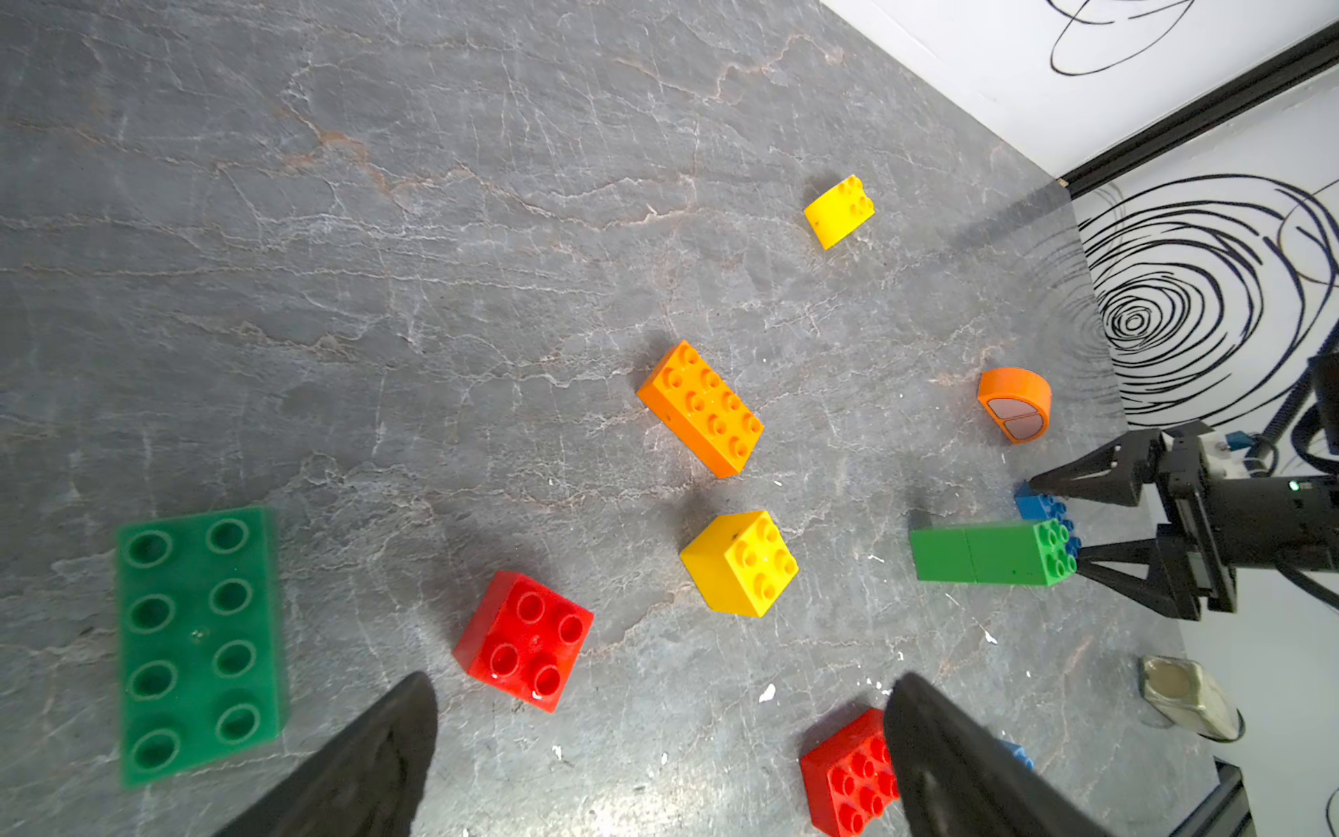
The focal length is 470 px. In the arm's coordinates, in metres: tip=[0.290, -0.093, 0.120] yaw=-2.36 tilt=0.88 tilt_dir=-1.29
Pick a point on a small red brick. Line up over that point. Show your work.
Small red brick: at (523, 637)
Going straight down, the gripper lands at: (553, 640)
Gap right in the image ≈ -0.010 m
Gap up in the image ≈ 0.001 m
Image right, in the arm's axes = (cos(yaw), sin(yaw)) = (cos(-2.36), sin(-2.36)) = (-0.710, -0.704)
Image up, in the arm's axes = (-sin(yaw), cos(yaw)) = (0.704, -0.710)
Move = gap right × image right + gap up × image up = -0.010 × (-0.710, -0.704) + 0.001 × (0.704, -0.710) = (0.008, 0.006) m
Goal = tip + move = (0.290, -0.093) + (0.008, 0.006) = (0.298, -0.087) m
Distance to move = √(0.008² + 0.006²) = 0.010 m
Lined up before the move (within 0.02 m)? 0.010 < 0.02, so yes
